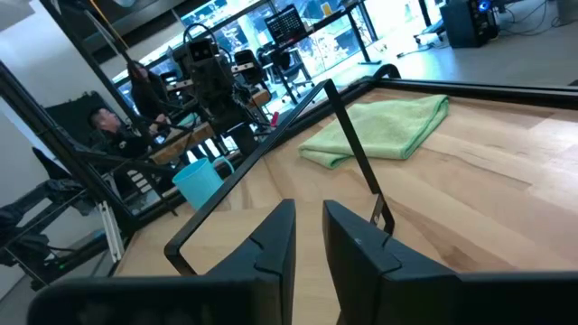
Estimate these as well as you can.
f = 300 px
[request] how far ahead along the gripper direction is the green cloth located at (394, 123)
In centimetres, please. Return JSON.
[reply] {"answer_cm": 40.6}
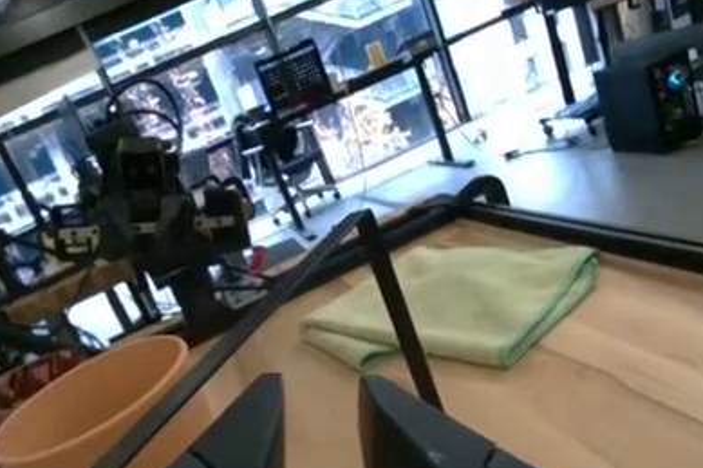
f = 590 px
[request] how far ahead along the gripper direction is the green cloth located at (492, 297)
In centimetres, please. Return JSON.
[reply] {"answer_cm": 39.1}
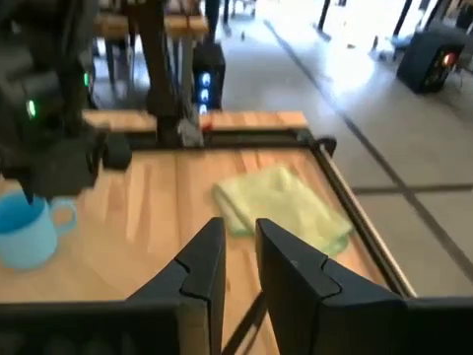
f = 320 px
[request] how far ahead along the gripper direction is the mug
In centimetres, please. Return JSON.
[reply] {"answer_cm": 26.5}
